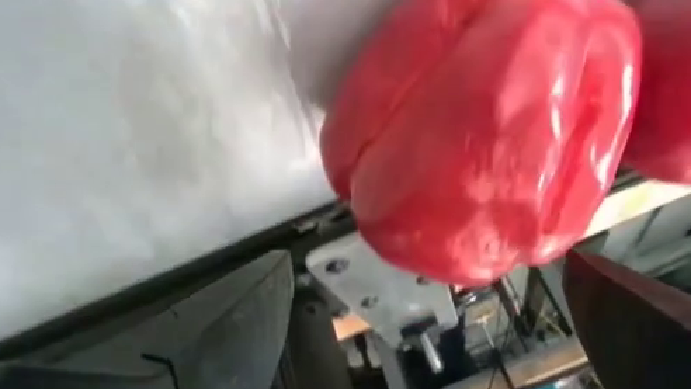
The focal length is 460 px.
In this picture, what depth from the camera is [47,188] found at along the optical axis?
141mm

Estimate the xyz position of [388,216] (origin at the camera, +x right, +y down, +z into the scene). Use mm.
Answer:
(10, 5, 108)

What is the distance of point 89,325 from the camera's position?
0.647ft

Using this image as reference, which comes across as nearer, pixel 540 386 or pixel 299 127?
pixel 299 127

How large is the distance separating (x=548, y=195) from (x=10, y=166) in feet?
0.460

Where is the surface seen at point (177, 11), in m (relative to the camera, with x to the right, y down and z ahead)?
(-0.038, -0.042, 0.107)

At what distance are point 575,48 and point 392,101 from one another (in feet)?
0.138

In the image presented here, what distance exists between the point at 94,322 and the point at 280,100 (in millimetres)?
132

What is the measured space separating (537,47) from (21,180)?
14.1 cm

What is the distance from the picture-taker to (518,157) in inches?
3.79

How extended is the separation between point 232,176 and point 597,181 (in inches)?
4.47

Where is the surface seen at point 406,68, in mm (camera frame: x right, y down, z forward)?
(15, -30, 108)

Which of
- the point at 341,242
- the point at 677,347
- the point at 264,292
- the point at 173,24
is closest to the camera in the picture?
the point at 677,347

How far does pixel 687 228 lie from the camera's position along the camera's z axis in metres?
3.692

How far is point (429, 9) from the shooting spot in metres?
0.105

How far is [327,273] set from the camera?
198 mm

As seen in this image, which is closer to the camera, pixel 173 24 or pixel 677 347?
pixel 677 347

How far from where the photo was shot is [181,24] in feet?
0.362

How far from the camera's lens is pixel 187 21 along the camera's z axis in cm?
11.0

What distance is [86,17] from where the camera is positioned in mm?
103

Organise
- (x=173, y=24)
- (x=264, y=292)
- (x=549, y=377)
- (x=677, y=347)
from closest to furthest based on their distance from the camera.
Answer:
1. (x=677, y=347)
2. (x=264, y=292)
3. (x=173, y=24)
4. (x=549, y=377)
